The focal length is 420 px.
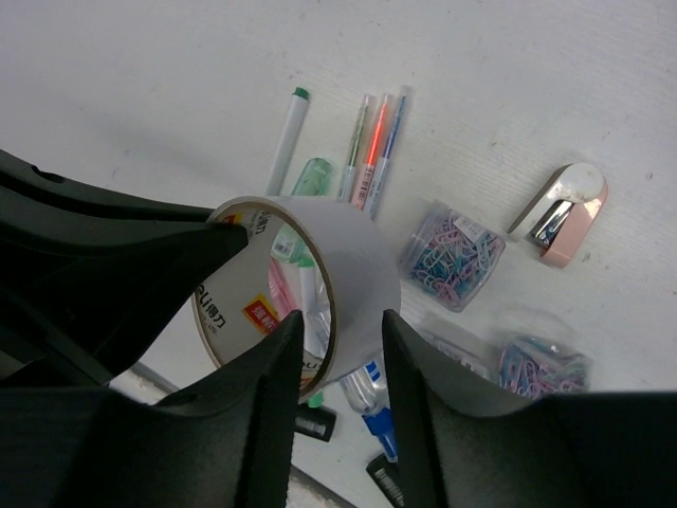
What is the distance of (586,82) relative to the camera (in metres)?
0.27

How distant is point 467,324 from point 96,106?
366mm

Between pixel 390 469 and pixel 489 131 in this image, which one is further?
pixel 390 469

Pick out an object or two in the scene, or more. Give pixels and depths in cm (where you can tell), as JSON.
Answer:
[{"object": "stapler", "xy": [561, 217], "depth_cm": 26.4}, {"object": "tape ring", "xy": [359, 265]}]

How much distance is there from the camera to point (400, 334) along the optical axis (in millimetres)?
118

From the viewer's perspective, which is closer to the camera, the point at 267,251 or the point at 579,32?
the point at 267,251

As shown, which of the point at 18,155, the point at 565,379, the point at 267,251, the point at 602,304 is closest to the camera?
the point at 267,251

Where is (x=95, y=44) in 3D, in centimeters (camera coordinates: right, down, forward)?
(-22.0, -18.8, 35.9)

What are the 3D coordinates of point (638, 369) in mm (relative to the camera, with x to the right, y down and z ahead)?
(201, 75, 284)

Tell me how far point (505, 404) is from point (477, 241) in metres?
0.20

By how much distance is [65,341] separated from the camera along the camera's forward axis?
124 millimetres

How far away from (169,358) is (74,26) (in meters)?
0.30

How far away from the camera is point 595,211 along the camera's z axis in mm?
258

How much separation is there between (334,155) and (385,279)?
171mm

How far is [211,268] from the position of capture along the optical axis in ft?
0.59

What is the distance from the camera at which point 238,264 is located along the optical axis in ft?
0.66

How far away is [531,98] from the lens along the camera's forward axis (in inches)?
11.06

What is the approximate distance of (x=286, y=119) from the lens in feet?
1.05
